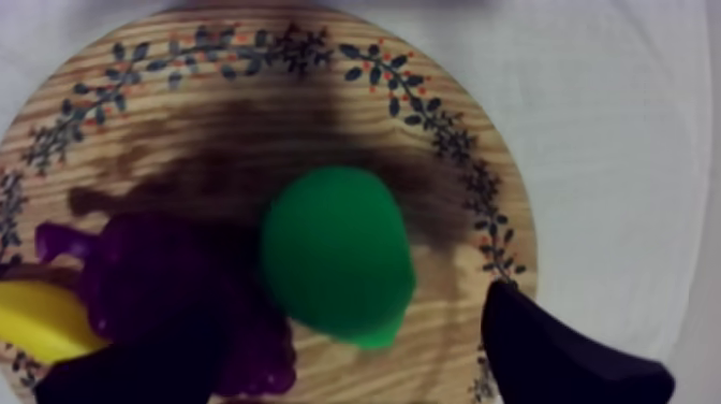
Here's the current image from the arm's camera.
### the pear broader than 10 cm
no

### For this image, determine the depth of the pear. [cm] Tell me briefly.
13.9 cm or so.

